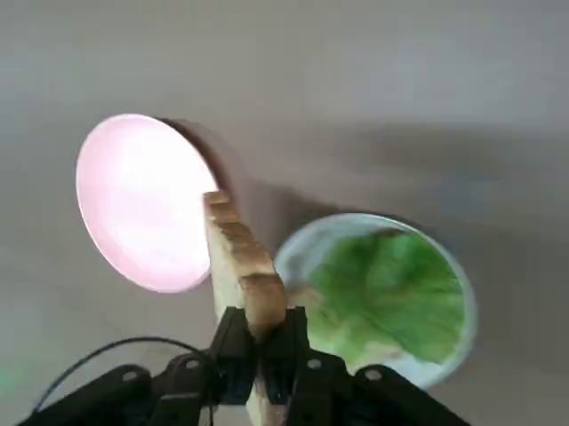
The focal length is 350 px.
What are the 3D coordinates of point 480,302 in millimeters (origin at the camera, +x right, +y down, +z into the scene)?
(169, 75, 298)

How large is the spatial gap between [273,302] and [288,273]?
0.223 meters

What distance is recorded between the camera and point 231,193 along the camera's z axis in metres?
0.361

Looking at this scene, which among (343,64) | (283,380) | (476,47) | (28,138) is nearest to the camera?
(283,380)

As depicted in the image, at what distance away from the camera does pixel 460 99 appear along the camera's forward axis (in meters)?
0.262

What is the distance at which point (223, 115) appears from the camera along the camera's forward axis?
1.114ft

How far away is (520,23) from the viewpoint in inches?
9.30

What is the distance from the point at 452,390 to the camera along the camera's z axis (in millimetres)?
331

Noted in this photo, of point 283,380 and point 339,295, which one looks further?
point 339,295

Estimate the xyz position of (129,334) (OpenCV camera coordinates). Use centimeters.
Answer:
(-22.6, 16.9, 49.0)

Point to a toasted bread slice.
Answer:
[238, 261]

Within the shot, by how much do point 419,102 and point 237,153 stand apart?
0.173 meters

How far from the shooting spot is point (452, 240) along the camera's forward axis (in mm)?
292

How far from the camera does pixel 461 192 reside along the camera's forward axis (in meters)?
0.280

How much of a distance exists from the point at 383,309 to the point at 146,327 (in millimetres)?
342

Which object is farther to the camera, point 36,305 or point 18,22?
point 36,305

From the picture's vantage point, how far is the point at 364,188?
1.009 feet

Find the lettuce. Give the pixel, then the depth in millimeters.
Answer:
(387, 292), 282 millimeters

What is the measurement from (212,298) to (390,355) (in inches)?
8.31
